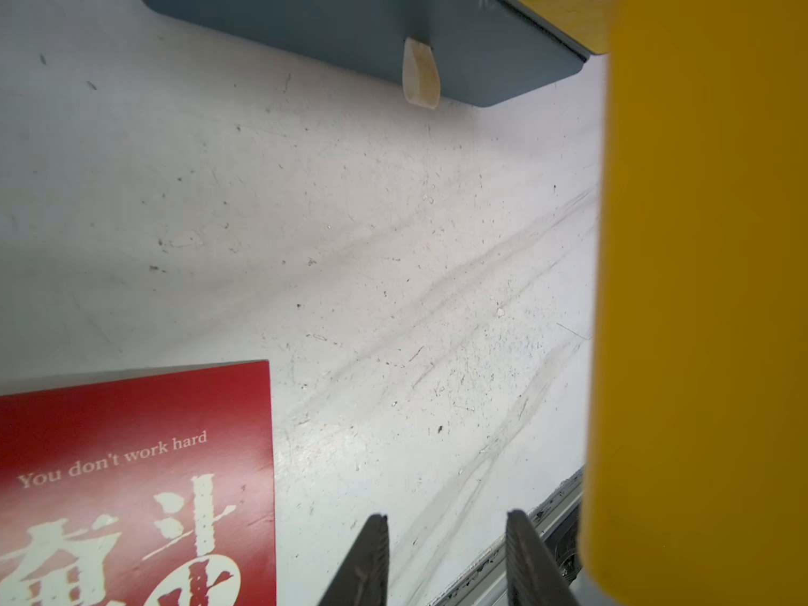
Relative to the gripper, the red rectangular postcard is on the left.
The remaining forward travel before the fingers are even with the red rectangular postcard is 0.016 m.
